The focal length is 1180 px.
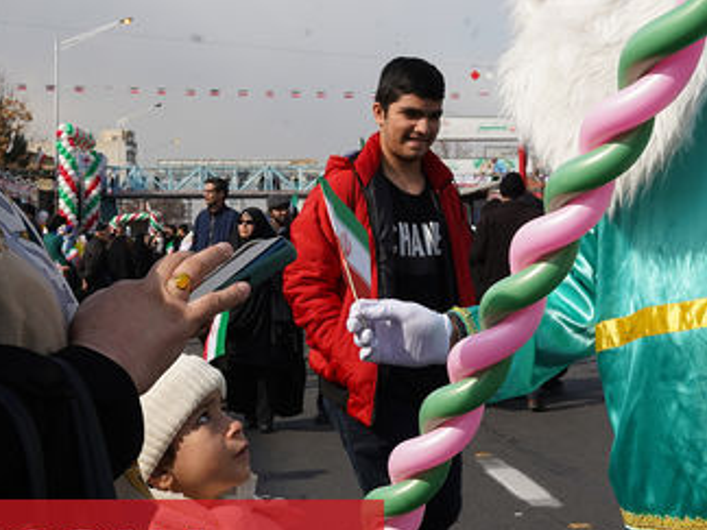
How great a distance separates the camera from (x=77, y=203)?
20.1 m

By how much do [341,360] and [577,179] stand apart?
7.38 ft

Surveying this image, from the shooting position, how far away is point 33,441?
124 centimetres

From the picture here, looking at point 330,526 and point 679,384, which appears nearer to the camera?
point 679,384

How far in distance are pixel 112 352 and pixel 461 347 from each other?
716 mm

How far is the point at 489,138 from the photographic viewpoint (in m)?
64.9

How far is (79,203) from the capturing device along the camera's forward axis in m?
20.2

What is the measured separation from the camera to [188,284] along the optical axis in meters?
1.54

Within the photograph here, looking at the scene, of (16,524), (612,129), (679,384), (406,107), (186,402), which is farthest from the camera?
(406,107)

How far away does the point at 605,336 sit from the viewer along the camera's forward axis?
7.90ft

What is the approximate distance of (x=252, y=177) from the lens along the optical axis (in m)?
70.9

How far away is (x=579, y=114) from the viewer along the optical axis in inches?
96.5

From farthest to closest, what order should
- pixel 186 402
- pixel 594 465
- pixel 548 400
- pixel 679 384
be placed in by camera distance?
pixel 548 400 > pixel 594 465 > pixel 186 402 > pixel 679 384

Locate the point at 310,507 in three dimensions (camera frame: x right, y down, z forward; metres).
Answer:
(-0.10, 0.57, 2.82)

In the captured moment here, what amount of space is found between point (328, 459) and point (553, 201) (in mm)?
6037

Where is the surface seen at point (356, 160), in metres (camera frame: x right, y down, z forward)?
(0.01, -0.38, 4.25)

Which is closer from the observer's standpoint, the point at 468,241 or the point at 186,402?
the point at 186,402

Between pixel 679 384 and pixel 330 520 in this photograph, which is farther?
pixel 330 520

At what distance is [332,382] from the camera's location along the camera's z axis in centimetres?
412

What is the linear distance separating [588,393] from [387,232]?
6.62 metres

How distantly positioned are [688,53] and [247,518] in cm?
137

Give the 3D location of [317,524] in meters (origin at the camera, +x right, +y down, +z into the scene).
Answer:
(-0.08, 0.60, 2.75)

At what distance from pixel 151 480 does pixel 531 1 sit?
1357 millimetres
